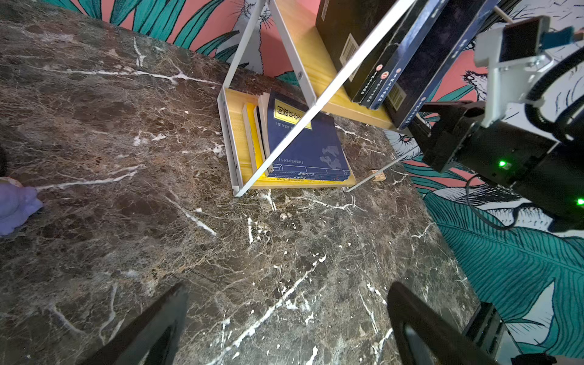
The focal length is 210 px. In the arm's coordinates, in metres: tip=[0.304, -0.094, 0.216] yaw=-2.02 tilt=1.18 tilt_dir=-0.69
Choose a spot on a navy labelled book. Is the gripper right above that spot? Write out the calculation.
Navy labelled book: pixel (313, 158)
Where the gripper would land: (193, 323)
Offset right in the image ~ 0.133 m
Offset up in the image ~ 0.229 m
Image right, in the arm's axes = (cos(yaw), sin(yaw)) = (cos(-2.02), sin(-2.02)) = (-0.434, -0.901)
Image up, in the arm's axes = (-sin(yaw), cos(yaw)) = (0.901, -0.434)
Move = offset right * image right + offset up * image up = 0.133 * (-0.434, -0.901) + 0.229 * (0.901, -0.434) = (0.149, -0.219) m
Target = tip + move = (0.304, -0.094) + (0.149, -0.219) = (0.453, -0.313) m
Distance to move = sqrt(0.149**2 + (-0.219)**2) = 0.265 m
Lined up (within 0.02 m)? 0.265 >= 0.02, so no
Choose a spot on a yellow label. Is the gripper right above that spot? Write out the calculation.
Yellow label: pixel (286, 113)
Where the gripper would land: (193, 323)
Offset right in the image ~ 0.064 m
Offset up in the image ~ 0.283 m
Image right, in the arm's axes = (cos(yaw), sin(yaw)) = (cos(-2.02), sin(-2.02)) = (-0.434, -0.901)
Image up, in the arm's axes = (-sin(yaw), cos(yaw)) = (0.901, -0.434)
Move = offset right * image right + offset up * image up = 0.064 * (-0.434, -0.901) + 0.283 * (0.901, -0.434) = (0.227, -0.180) m
Target = tip + move = (0.304, -0.094) + (0.227, -0.180) = (0.531, -0.274) m
Distance to move = sqrt(0.227**2 + (-0.180)**2) = 0.290 m
Lined up (within 0.02 m)? 0.290 >= 0.02, so no
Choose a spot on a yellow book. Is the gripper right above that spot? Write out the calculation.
Yellow book: pixel (250, 108)
Where the gripper would land: (193, 323)
Offset right in the image ~ 0.011 m
Offset up in the image ~ 0.305 m
Image right, in the arm's axes = (cos(yaw), sin(yaw)) = (cos(-2.02), sin(-2.02)) = (-0.434, -0.901)
Image up, in the arm's axes = (-sin(yaw), cos(yaw)) = (0.901, -0.434)
Move = offset right * image right + offset up * image up = 0.011 * (-0.434, -0.901) + 0.305 * (0.901, -0.434) = (0.270, -0.142) m
Target = tip + move = (0.304, -0.094) + (0.270, -0.142) = (0.574, -0.236) m
Distance to move = sqrt(0.270**2 + (-0.142)**2) = 0.305 m
Lined up (within 0.02 m)? 0.305 >= 0.02, so no
